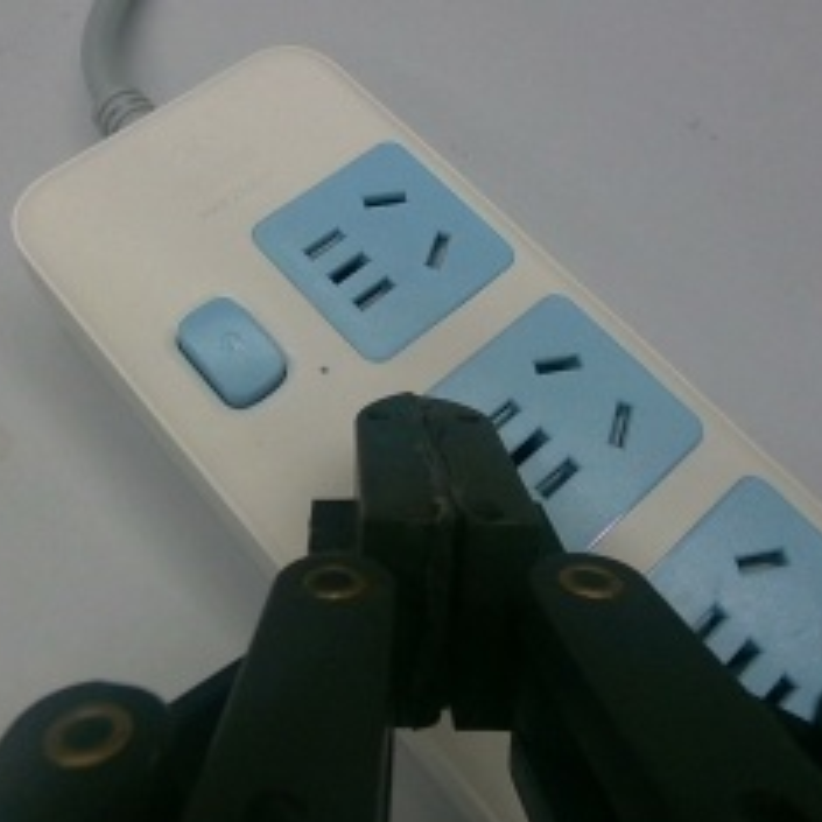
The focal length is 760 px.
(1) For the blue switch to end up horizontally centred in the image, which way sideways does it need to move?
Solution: right
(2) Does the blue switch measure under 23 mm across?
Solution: yep
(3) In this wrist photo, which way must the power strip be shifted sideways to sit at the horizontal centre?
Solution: right
